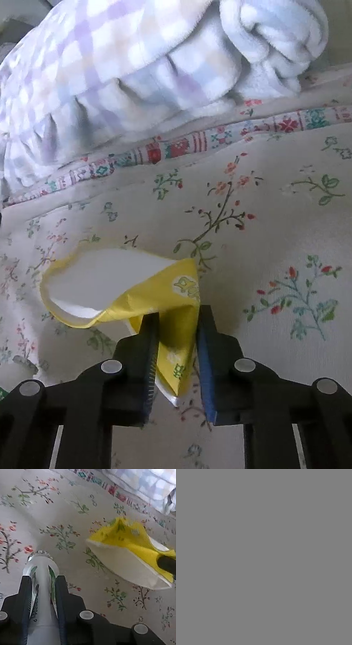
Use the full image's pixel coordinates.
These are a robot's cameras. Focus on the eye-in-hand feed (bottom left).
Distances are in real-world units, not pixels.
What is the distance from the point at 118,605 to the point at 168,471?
10.28 inches

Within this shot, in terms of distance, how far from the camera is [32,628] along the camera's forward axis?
86 mm

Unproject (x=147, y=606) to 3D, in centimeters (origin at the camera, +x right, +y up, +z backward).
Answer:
(9.7, -7.8, -26.6)

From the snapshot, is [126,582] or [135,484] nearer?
[126,582]

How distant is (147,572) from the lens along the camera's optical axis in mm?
232

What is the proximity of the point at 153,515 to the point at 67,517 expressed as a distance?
0.233 meters

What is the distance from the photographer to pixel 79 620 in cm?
7.7

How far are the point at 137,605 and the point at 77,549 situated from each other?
12.3 cm

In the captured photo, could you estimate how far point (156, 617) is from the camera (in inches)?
10.54

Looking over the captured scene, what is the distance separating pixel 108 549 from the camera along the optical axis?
0.750 ft

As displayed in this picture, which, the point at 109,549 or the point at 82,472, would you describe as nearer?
the point at 109,549

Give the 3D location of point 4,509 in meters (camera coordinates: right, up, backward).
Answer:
(-0.106, 0.060, -0.203)

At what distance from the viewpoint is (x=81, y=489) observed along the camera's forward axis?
29.9cm

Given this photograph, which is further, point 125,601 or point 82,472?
point 82,472

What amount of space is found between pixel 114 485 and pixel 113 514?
0.246 feet

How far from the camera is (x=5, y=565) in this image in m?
0.178

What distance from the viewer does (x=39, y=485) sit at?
9.99 inches

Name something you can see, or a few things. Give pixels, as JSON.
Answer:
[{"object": "green-printed label", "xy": [53, 585]}]
